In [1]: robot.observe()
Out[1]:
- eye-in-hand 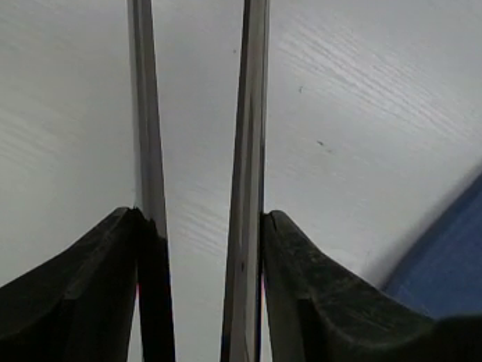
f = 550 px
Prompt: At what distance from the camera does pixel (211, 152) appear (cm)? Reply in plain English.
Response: Depth: 33.5 centimeters.

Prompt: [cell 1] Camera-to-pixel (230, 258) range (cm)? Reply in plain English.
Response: That's 35.5 centimeters.

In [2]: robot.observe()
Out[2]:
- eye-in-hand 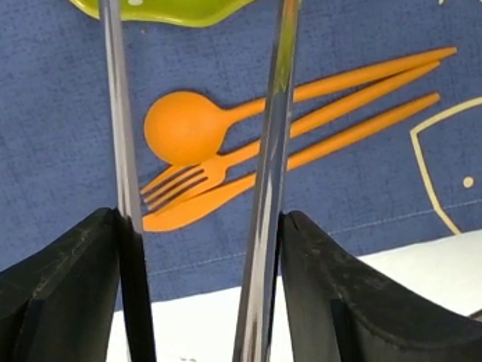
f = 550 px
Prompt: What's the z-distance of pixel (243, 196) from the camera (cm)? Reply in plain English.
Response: Depth: 31.3 centimeters.

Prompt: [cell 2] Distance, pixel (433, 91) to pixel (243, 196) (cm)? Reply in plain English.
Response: Somewhere around 12.2 centimeters.

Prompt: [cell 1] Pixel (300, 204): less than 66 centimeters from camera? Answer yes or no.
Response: yes

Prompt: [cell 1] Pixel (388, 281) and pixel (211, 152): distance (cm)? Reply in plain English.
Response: roughly 16.1 centimeters

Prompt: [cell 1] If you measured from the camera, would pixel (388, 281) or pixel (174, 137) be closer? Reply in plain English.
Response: Looks like pixel (174, 137).

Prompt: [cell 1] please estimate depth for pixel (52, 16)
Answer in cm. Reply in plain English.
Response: 29.0 centimeters, roughly.

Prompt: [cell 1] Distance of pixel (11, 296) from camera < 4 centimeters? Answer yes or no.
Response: no

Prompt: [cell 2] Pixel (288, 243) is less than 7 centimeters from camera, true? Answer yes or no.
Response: no

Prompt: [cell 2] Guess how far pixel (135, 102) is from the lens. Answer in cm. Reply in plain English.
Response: I'd say 28.5 centimeters.

